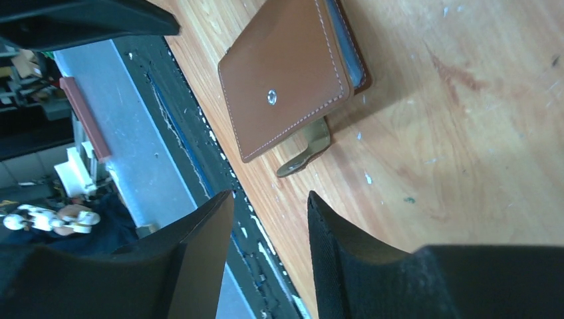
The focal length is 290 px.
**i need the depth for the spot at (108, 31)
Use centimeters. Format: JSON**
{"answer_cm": 14.1}

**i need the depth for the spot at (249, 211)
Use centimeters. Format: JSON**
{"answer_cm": 28.6}

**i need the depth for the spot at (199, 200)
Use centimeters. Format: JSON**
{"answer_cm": 35.8}

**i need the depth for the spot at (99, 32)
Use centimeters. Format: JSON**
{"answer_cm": 14.1}

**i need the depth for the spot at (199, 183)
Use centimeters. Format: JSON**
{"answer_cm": 34.2}

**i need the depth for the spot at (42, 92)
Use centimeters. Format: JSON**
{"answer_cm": 380.3}

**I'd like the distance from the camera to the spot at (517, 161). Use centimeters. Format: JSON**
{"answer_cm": 11.4}

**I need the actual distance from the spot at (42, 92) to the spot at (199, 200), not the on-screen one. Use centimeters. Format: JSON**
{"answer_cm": 471.0}

